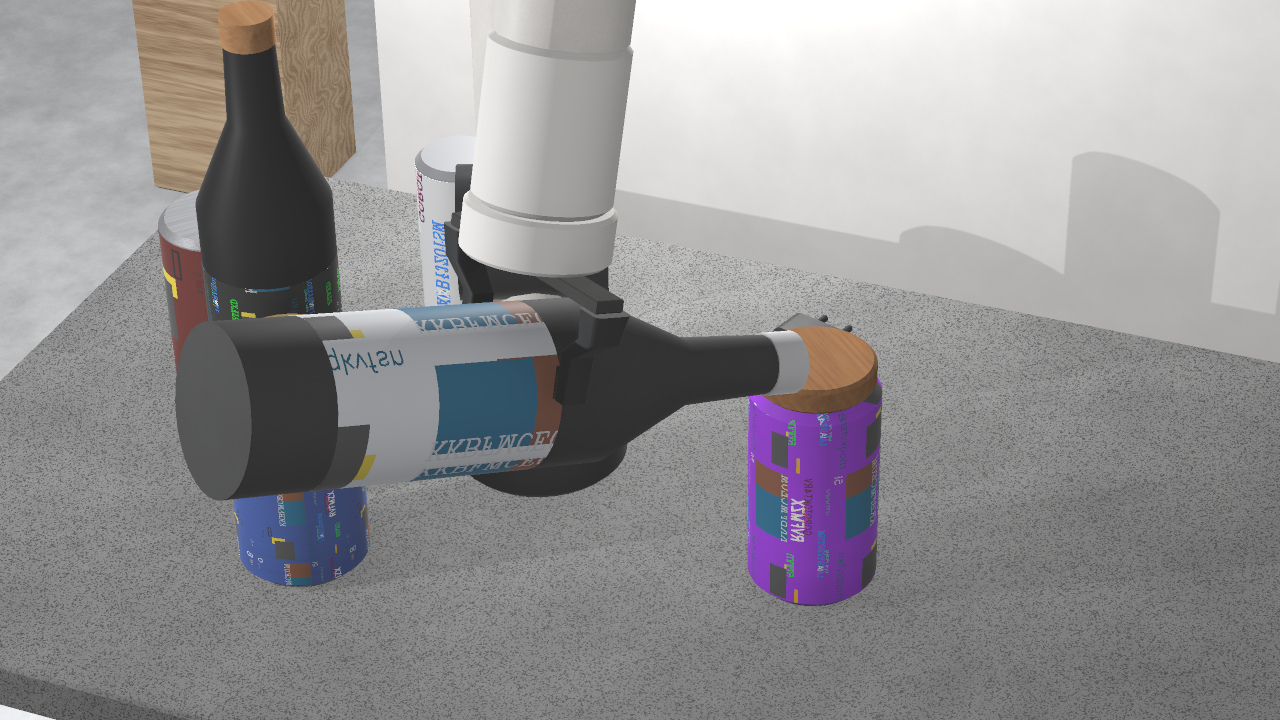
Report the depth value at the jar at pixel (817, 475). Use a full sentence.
In this image, the depth of the jar at pixel (817, 475) is roughly 1.58 m.
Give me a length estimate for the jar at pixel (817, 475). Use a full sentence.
The span of the jar at pixel (817, 475) along its longest direction is 0.15 m.
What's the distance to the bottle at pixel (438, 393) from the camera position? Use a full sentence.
The distance from the camera to the bottle at pixel (438, 393) is 1.27 m.
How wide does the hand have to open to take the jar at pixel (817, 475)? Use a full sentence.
The true width of the jar at pixel (817, 475) is 0.07 m.
